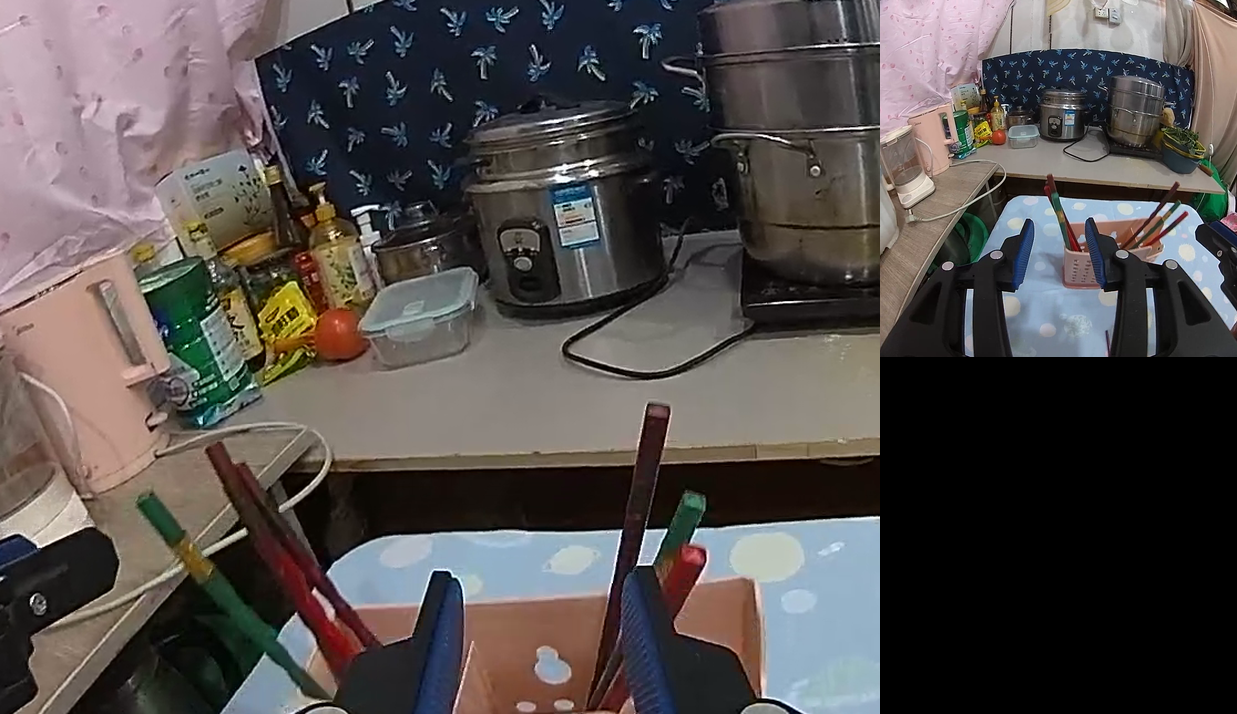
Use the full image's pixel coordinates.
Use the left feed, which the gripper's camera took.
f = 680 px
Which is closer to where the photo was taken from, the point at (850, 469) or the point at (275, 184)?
The point at (850, 469).

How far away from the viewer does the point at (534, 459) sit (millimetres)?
Around 604 mm.

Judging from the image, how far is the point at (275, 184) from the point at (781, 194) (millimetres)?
Around 810 mm.

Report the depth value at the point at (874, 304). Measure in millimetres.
Around 610 mm.

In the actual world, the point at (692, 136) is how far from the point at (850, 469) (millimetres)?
Around 642 mm.

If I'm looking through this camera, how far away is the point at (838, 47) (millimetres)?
Around 531 mm.

